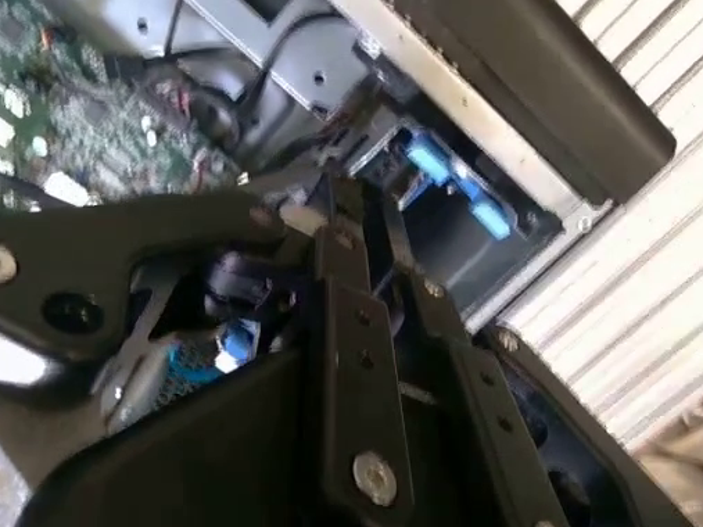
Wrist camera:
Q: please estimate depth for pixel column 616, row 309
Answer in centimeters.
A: 40
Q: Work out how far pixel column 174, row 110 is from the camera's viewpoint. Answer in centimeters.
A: 31
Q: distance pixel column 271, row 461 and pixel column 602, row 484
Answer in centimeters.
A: 6
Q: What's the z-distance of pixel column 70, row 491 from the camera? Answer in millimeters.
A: 54
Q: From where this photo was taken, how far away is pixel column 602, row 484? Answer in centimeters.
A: 9
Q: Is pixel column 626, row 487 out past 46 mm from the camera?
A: Yes
